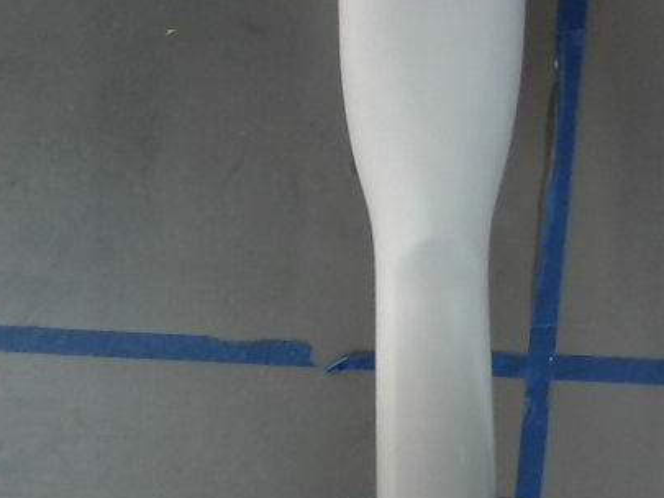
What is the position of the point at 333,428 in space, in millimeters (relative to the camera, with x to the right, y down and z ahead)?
(1, 67, 282)

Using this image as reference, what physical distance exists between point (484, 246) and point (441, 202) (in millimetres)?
14

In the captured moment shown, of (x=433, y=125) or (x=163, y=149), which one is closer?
(x=433, y=125)

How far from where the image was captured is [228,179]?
10.70 inches

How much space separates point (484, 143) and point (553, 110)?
0.11m

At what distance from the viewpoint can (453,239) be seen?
0.509 feet

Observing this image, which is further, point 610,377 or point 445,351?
point 610,377

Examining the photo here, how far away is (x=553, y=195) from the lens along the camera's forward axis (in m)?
0.26

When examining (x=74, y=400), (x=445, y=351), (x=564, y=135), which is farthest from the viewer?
(x=74, y=400)

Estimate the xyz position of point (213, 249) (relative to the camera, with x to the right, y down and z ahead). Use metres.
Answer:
(-0.042, 0.000, 0.276)

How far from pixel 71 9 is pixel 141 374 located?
13.1cm

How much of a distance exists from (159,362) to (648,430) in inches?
7.17

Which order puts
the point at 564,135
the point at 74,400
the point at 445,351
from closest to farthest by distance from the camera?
the point at 445,351 → the point at 564,135 → the point at 74,400

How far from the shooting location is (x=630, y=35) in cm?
25.3

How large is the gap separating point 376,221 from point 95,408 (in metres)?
0.17

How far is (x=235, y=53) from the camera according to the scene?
0.870 ft

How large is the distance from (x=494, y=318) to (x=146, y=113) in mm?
142

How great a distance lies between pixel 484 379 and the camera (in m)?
0.15

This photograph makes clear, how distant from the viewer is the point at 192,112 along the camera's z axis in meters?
0.27

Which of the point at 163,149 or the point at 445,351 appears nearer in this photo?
the point at 445,351

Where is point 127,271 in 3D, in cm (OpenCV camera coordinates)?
(-7.4, 0.8, 28.0)

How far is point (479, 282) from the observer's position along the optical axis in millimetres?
157

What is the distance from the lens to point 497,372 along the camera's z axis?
27.4cm
